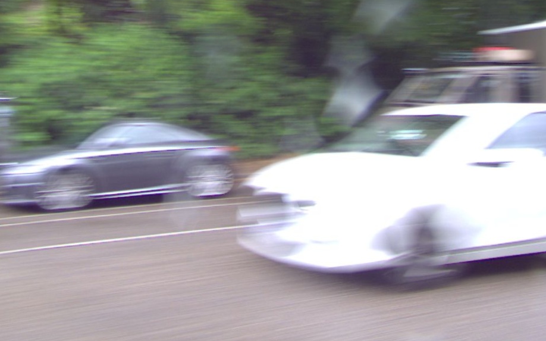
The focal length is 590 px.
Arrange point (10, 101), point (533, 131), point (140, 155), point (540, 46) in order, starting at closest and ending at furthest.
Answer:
point (533, 131) → point (140, 155) → point (10, 101) → point (540, 46)

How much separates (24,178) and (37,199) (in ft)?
1.96

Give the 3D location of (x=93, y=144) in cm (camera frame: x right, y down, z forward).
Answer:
(-281, -39, 886)

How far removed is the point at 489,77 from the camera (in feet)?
41.2

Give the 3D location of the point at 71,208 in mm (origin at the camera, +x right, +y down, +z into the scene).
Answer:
(-2982, 558, 8399)

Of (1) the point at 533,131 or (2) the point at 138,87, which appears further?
(2) the point at 138,87

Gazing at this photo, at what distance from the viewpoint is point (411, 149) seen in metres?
5.88

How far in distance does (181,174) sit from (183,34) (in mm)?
7151

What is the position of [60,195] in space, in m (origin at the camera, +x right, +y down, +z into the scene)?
(-3.31, 0.39, 8.80)

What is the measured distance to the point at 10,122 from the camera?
1208 centimetres

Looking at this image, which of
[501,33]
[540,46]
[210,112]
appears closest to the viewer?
[540,46]

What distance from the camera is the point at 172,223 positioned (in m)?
7.39

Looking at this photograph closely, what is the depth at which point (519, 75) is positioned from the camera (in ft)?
40.9

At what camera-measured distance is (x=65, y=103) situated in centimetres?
1233

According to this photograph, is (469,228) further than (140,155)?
No

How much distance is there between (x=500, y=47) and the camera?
12502 mm

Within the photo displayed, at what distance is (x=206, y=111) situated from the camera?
1452cm

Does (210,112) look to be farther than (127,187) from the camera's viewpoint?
Yes

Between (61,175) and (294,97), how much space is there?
776 centimetres

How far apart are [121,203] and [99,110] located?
4176mm

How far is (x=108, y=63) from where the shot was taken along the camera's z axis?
12683 mm

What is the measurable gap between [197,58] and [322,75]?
3.40 m

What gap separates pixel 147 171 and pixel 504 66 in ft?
24.5
